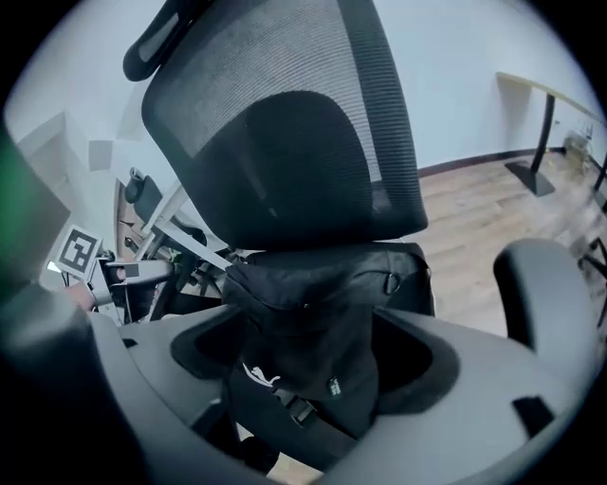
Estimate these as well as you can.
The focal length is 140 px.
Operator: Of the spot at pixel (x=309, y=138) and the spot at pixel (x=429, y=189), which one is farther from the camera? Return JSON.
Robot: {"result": "spot at pixel (x=429, y=189)"}
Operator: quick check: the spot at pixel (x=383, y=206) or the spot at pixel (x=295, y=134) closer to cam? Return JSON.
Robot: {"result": "spot at pixel (x=295, y=134)"}
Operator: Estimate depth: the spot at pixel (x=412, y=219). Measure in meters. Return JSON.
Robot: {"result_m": 0.183}
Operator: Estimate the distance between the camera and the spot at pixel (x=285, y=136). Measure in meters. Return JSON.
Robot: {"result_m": 0.154}
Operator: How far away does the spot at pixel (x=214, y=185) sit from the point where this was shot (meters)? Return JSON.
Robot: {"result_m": 0.231}
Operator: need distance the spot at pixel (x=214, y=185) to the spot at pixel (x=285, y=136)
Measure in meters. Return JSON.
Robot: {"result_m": 0.164}
